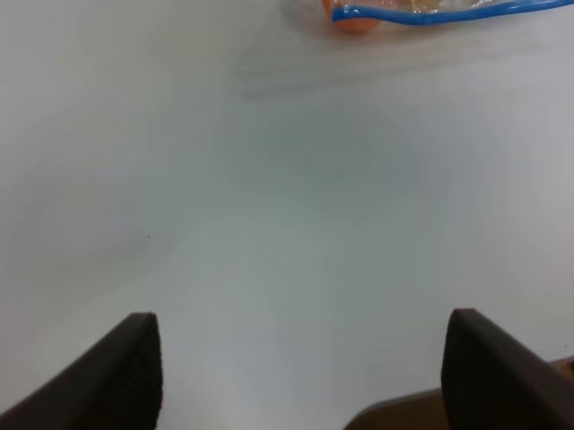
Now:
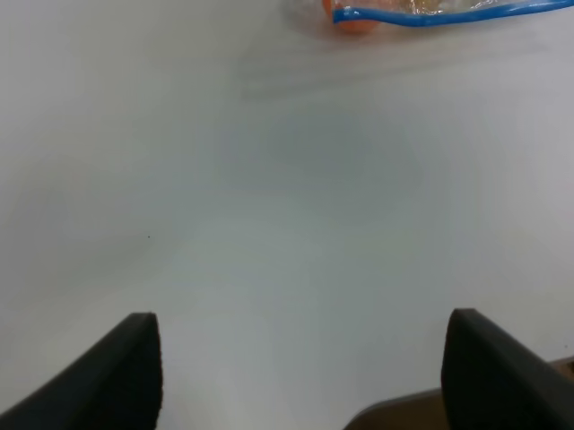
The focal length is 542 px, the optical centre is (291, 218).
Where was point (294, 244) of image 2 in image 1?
[294, 243]
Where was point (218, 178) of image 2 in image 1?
[218, 178]
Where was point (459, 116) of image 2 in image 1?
[459, 115]
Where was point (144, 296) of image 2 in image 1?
[144, 295]
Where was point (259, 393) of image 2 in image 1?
[259, 393]
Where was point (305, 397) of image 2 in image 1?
[304, 397]
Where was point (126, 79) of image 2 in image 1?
[125, 78]
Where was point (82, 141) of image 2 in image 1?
[82, 141]
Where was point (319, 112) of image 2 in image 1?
[319, 111]
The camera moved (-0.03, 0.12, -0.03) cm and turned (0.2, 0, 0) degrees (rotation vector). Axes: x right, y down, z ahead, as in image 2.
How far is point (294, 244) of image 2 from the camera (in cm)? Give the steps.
Same point in image 1: (294, 243)
Lens distortion: small
Corrected for the turn = (294, 243) rotated by (-0.2, 0, 0) degrees = (294, 245)
Parallax in y = 245 − 244 = 1 px, too small to triangulate
Depth by eye ≈ 41.1 cm
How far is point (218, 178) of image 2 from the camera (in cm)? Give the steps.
Same point in image 1: (218, 178)
Lens distortion: small
Corrected for the turn = (218, 178) rotated by (-0.2, 0, 0) degrees = (218, 180)
Parallax in y = 180 − 178 = 2 px, too small to triangulate
Depth by eye ≈ 44.2 cm
